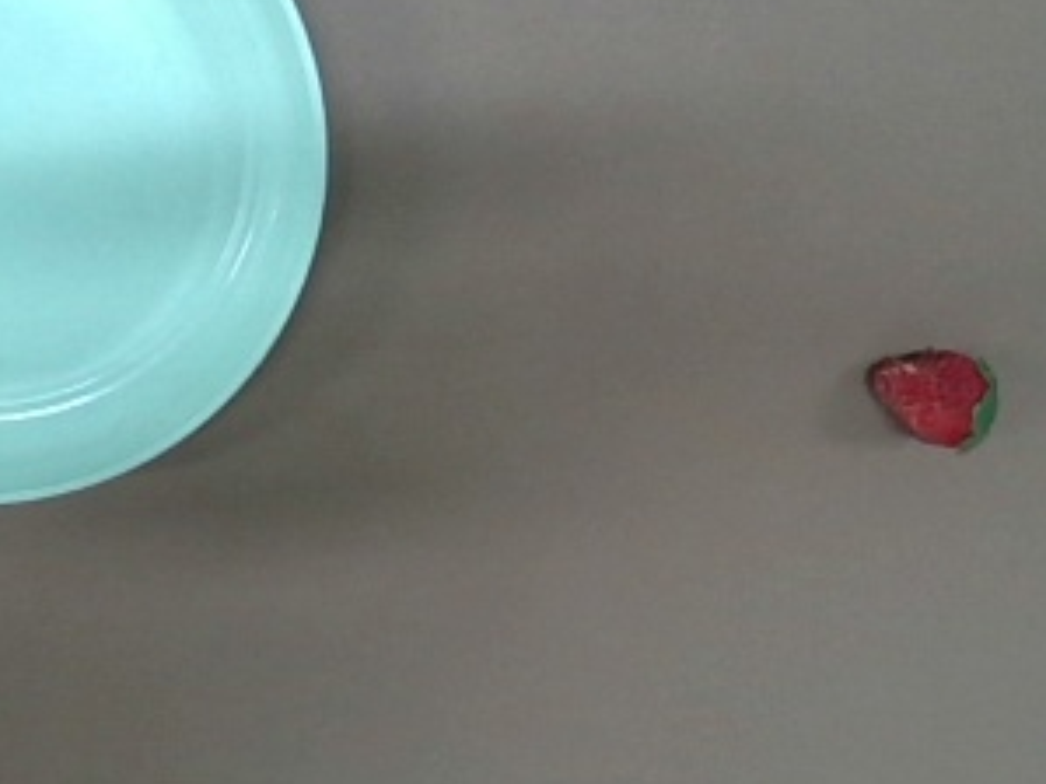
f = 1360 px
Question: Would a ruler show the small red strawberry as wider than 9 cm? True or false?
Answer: False

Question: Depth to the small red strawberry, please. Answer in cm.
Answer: About 41.7 cm

